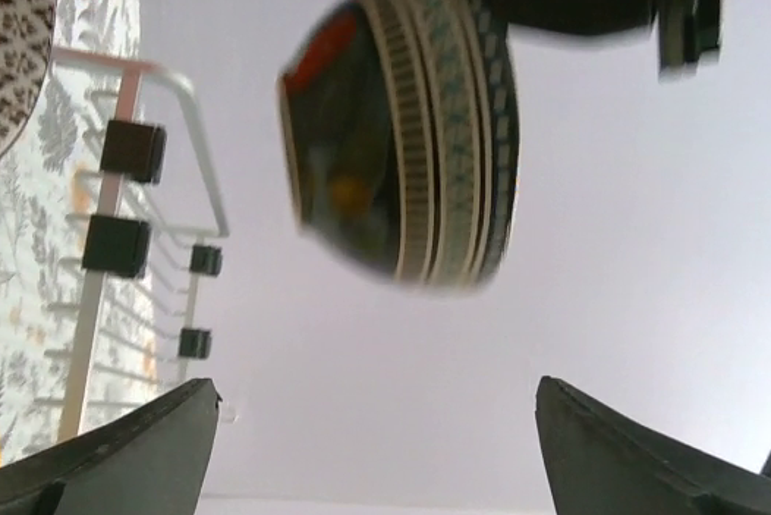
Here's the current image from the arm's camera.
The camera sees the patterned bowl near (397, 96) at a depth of 6in.
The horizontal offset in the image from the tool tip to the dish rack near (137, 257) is 5in left.
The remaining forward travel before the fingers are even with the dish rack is 5in.
